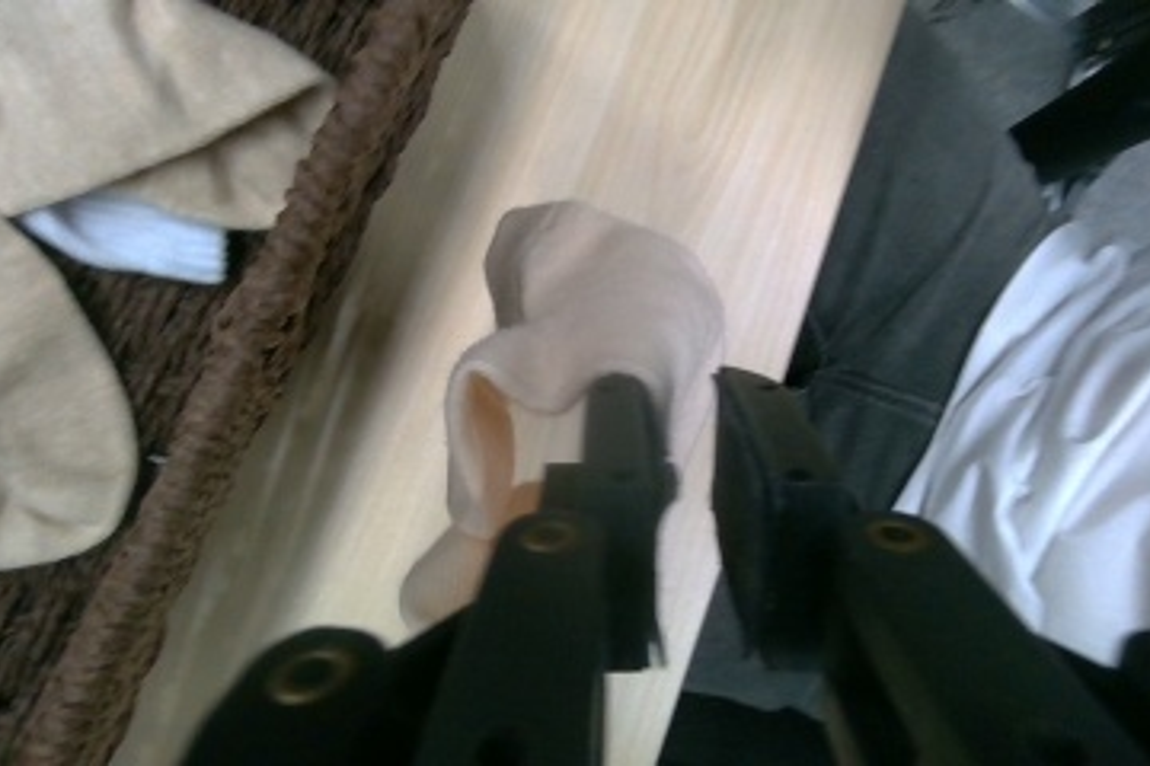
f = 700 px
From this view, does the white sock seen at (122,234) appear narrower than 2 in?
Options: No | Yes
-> Yes
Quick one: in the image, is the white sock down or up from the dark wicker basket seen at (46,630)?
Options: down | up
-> up
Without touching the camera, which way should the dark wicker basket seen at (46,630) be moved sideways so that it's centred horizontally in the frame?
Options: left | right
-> right
